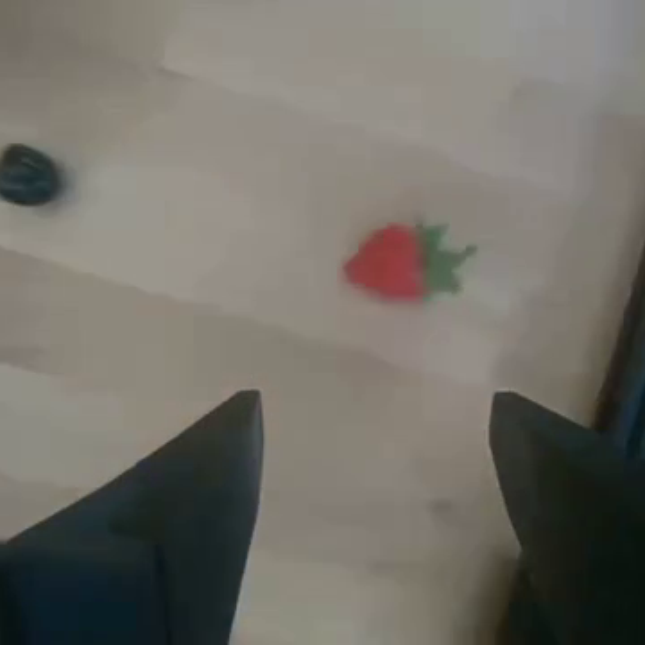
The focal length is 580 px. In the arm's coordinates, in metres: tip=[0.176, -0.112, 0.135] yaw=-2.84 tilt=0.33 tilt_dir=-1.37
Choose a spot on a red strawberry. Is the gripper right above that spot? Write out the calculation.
Red strawberry: pixel (400, 264)
Where the gripper would land: (346, 351)
Offset right in the image ≈ 0.024 m
Offset up in the image ≈ 0.040 m
Image right, in the arm's axes = (cos(yaw), sin(yaw)) = (cos(-2.84), sin(-2.84)) = (-0.955, -0.297)
Image up, in the arm's axes = (-sin(yaw), cos(yaw)) = (0.297, -0.955)
Move = offset right × image right + offset up × image up = 0.024 × (-0.955, -0.297) + 0.040 × (0.297, -0.955) = (-0.011, -0.045) m
Goal = tip + move = (0.176, -0.112) + (-0.011, -0.045) = (0.165, -0.157) m
Distance to move = √((-0.011)² + (-0.045)²) = 0.046 m
Lined up (within 0.02 m)? 0.046 ≥ 0.02, so no
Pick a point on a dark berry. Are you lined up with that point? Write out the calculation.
Dark berry: pixel (27, 174)
Where the gripper would land: (346, 351)
Offset right in the image ≈ -0.132 m
Offset up in the image ≈ 0.074 m
Image right, in the arm's axes = (cos(yaw), sin(yaw)) = (cos(-2.84), sin(-2.84)) = (-0.955, -0.297)
Image up, in the arm's axes = (-sin(yaw), cos(yaw)) = (0.297, -0.955)
Move = offset right × image right + offset up × image up = -0.132 × (-0.955, -0.297) + 0.074 × (0.297, -0.955) = (0.148, -0.031) m
Goal = tip + move = (0.176, -0.112) + (0.148, -0.031) = (0.324, -0.143) m
Distance to move = √(0.148² + (-0.031)²) = 0.151 m
Lined up (within 0.02 m)? 0.151 ≥ 0.02, so no
